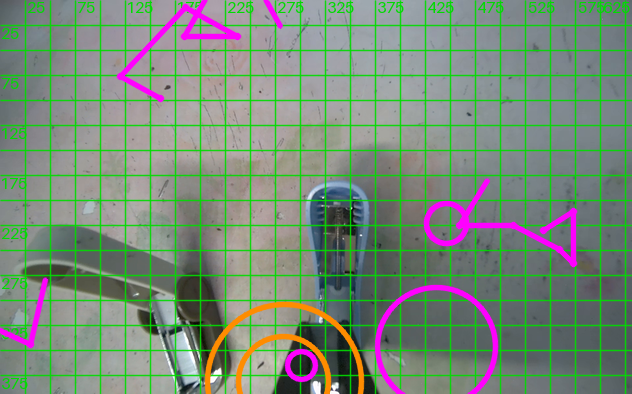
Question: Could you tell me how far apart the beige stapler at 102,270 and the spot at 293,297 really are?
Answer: Looks like 8.9 cm.

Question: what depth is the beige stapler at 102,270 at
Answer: I'd say 9.2 cm.

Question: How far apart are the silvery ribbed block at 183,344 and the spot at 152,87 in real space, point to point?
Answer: Best guess: 16.6 cm.

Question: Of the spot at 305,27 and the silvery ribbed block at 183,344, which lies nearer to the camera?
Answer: The silvery ribbed block at 183,344 is closer.

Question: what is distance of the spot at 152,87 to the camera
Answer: About 16.4 cm.

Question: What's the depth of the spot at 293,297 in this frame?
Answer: I'd estimate 13.3 cm.

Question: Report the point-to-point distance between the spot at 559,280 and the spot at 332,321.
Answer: My estimate is 11.7 cm.

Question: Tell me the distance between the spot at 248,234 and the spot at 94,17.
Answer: 21.2 cm or so.

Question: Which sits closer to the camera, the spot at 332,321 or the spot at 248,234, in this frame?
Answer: The spot at 332,321 is closer to the camera.

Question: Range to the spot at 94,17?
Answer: Depth: 17.9 cm.

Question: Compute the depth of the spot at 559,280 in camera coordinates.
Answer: About 11.2 cm from the camera.

